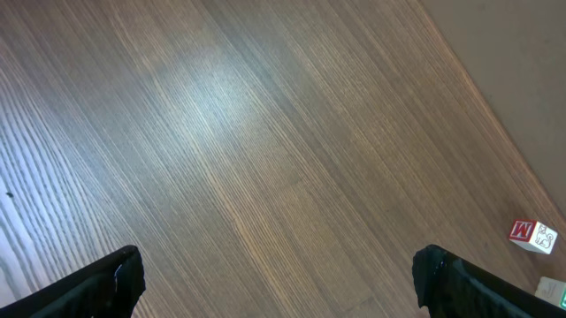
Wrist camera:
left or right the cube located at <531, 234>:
Right
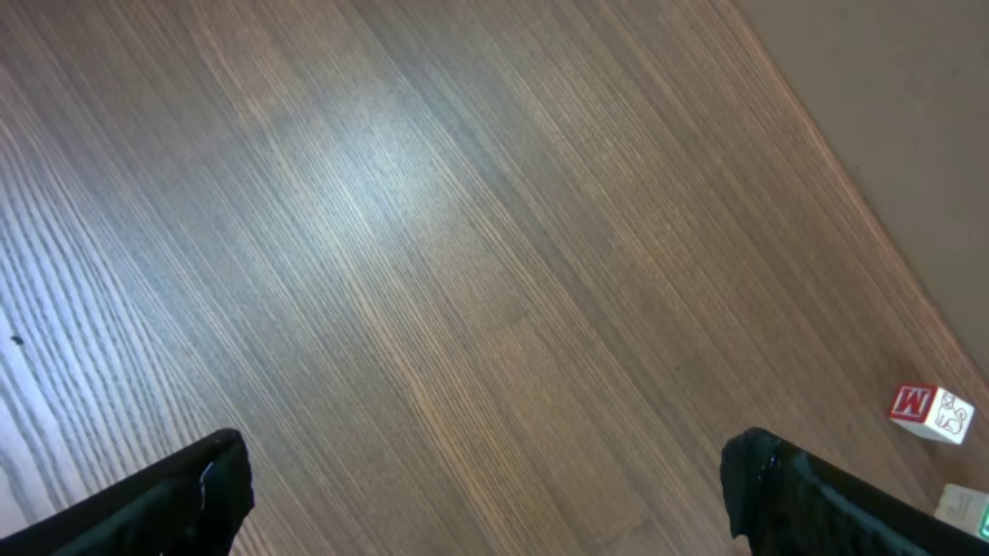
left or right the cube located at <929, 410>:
Right
